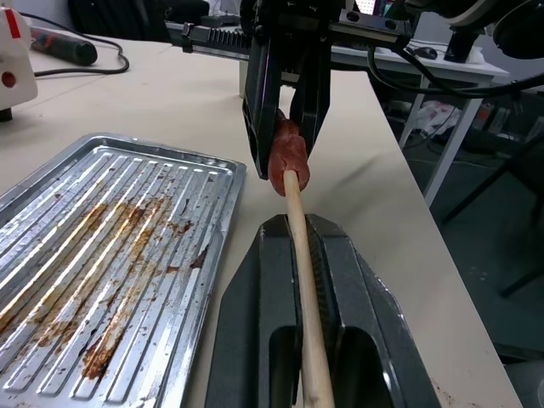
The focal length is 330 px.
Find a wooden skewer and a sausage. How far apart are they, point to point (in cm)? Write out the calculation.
Wooden skewer: at (316, 376), depth ≈ 6.0 cm
Sausage: at (287, 152), depth ≈ 14.4 cm
Offset in the image plane ≈ 5.4 cm
Depth offset = 14.4 − 6.0 = 8.4 cm
Straight-line distance = √(offset in the image plane² + depth offset²) = √(5.4² + 8.4²) = 10.0 cm
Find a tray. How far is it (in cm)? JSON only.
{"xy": [114, 231], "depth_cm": 20.3}
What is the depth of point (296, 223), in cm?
9.3
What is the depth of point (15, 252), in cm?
17.9
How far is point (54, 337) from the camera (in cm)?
14.4
